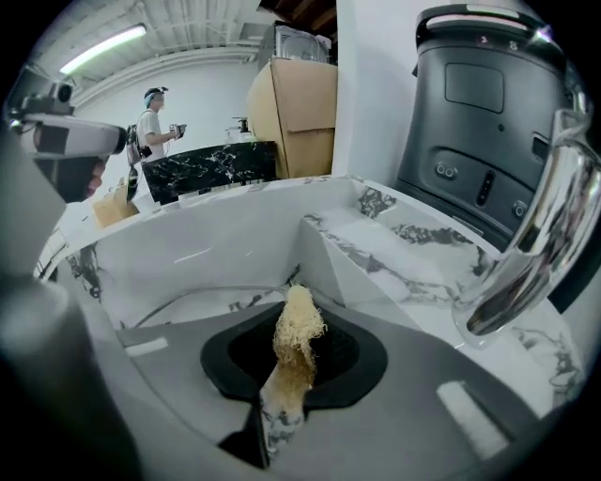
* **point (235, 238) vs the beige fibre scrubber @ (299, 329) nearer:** the beige fibre scrubber @ (299, 329)
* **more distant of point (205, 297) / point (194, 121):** point (194, 121)
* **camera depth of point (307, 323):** 8.3 centimeters
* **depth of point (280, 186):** 14.6 centimeters
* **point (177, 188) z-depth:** 41.2 centimeters
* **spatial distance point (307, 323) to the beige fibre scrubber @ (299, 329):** 0.7 centimeters
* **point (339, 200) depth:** 19.2 centimeters
